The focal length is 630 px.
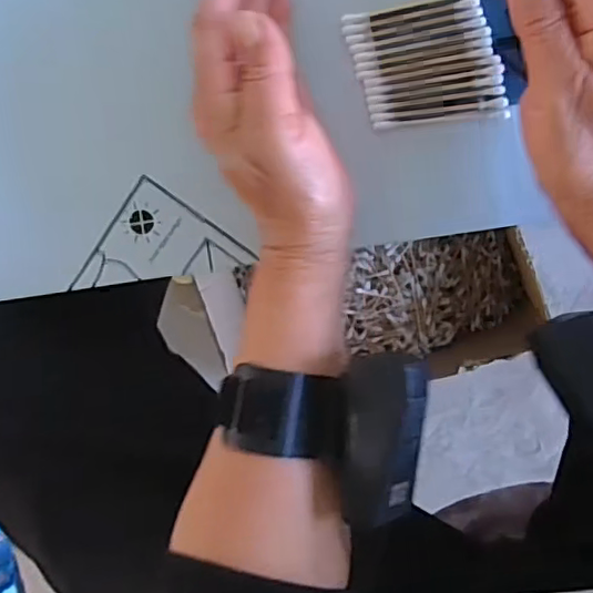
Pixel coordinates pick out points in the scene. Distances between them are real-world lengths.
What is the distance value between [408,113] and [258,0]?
9.7cm

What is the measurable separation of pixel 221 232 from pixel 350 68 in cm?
11.7

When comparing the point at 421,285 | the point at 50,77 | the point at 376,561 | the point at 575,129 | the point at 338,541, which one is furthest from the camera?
the point at 421,285

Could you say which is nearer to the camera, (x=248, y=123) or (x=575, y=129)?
(x=575, y=129)

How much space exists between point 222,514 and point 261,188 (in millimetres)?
138

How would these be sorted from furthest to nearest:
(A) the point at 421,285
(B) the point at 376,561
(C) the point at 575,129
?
(A) the point at 421,285 > (B) the point at 376,561 > (C) the point at 575,129

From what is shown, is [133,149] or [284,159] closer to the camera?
[284,159]

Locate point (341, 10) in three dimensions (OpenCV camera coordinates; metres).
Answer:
(0.024, -0.152, 0.323)

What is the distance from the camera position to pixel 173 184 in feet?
1.197

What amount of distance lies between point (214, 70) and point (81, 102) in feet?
0.398

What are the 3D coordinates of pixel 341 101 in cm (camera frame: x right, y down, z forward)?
(2.5, -10.7, 33.9)

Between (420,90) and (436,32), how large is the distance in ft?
0.103

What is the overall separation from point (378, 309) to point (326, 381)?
0.459 metres

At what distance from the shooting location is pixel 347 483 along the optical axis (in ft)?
0.909

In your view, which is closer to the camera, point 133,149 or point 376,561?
point 133,149

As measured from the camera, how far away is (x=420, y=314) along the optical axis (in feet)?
2.393

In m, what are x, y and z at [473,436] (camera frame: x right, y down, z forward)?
(0.241, 0.186, 0.856)

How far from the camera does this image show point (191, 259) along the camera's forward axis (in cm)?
37.3

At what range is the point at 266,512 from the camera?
0.277 m

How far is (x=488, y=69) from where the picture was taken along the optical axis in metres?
0.317

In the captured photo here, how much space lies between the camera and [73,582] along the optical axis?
0.381 meters

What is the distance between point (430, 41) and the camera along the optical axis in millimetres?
322

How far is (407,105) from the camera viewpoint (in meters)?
0.333
